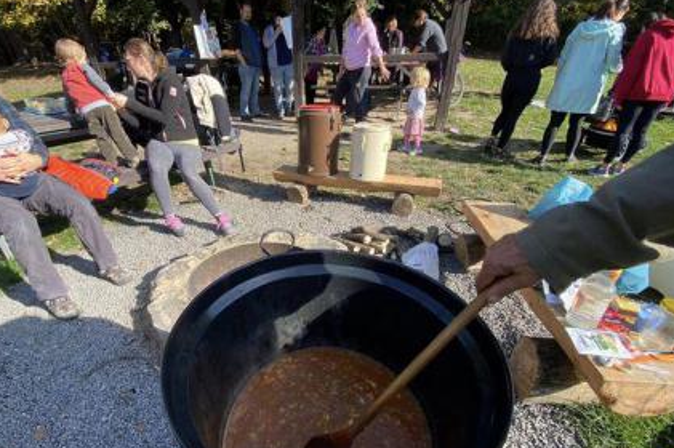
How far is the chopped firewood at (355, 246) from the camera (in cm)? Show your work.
Opposite edges: (340, 242), (375, 252)
Actual size: about 31.0 cm
Size in pixels = sqrt((375 - 340)^2 + (252 - 242)^2) = 36 px
Focal length: about 400 px
Distance = focal length * actual size / size in pixels = 400 * 31.0 / 36 = 344.4 cm
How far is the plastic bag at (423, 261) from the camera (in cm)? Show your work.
Opposite edges: (434, 243), (434, 280)
Actual size: about 30.7 cm
Size in pixels = 280 - 243 = 37 px
Distance = focal length * actual size / size in pixels = 400 * 30.7 / 37 = 331.9 cm
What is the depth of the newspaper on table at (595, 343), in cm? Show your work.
Opposite edges: (566, 327), (632, 356)
Actual size: about 35.1 cm
Size in pixels = sqrt((632 - 566)^2 + (356 - 327)^2) = 72 px
Distance = focal length * actual size / size in pixels = 400 * 35.1 / 72 = 195.0 cm
